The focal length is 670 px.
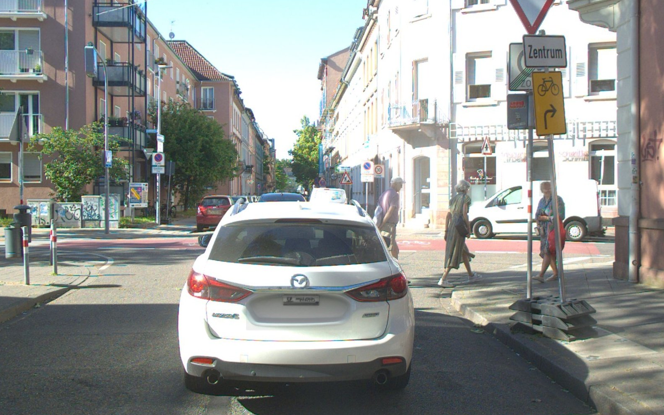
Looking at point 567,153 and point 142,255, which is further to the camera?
point 567,153

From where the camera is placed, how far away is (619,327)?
7104 millimetres

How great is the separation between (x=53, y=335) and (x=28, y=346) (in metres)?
0.46

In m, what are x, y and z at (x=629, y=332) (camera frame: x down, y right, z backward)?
(1.20, 2.99, -6.85)

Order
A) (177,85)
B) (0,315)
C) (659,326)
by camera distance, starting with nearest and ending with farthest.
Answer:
1. (659,326)
2. (0,315)
3. (177,85)

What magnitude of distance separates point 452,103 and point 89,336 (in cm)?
2314

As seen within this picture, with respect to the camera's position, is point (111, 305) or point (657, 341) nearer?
point (657, 341)

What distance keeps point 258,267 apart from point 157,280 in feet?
25.3

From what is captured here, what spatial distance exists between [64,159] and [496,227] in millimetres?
18701

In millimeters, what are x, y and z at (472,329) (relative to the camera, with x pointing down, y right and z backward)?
(1364, 1651, -7965)

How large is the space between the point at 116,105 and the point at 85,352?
1281 inches

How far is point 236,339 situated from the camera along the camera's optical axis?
446cm

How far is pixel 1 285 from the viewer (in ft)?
34.2

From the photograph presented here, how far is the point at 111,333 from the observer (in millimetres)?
7598

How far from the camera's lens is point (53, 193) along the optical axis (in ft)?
104

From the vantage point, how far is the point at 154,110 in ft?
142

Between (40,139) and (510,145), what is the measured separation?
1979 cm

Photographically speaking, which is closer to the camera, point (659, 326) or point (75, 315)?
point (659, 326)

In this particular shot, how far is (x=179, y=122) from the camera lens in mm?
42340

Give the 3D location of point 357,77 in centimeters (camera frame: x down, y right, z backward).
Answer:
(-965, 201, -5228)

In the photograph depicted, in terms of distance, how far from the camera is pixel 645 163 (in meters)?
9.92

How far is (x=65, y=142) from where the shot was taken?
28.0 m

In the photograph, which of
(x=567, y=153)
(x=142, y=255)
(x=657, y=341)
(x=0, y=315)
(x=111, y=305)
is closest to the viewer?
(x=657, y=341)
